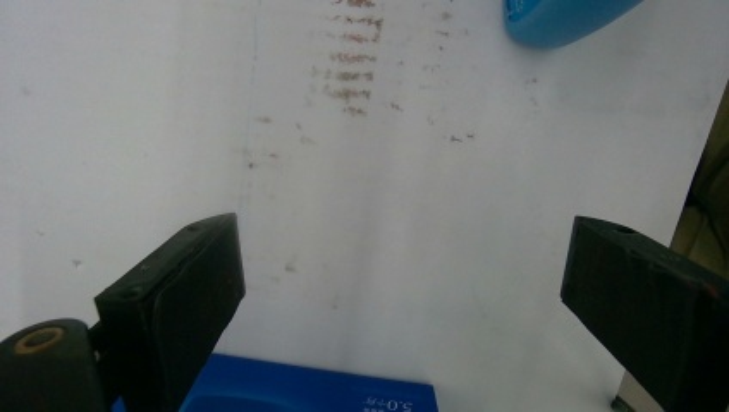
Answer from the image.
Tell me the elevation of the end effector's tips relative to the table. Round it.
Roughly 14 cm.

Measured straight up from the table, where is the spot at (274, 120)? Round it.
Roughly 0 cm.

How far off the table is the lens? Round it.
Roughly 25 cm.

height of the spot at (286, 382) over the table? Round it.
Roughly 2 cm.

